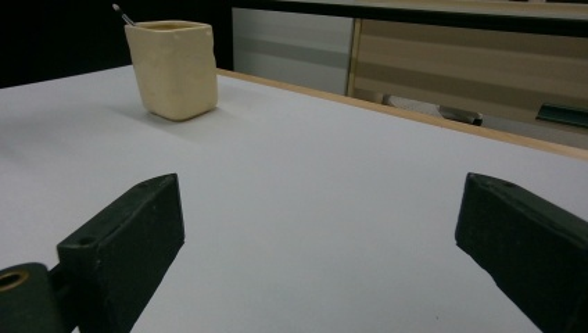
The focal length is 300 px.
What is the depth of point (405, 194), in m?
0.262
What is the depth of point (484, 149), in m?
0.343
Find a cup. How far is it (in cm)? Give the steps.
Pixel: (174, 65)
Edges: (135, 69), (215, 60)
Apparent size = sqrt((215 - 135)**2 + (69 - 60)**2) = 81 px
Physical size ~ 9.7 cm
Distance = focal length * physical size / apparent size = 300 * 9.7 / 81 = 35.9 cm
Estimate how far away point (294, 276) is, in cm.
18.6
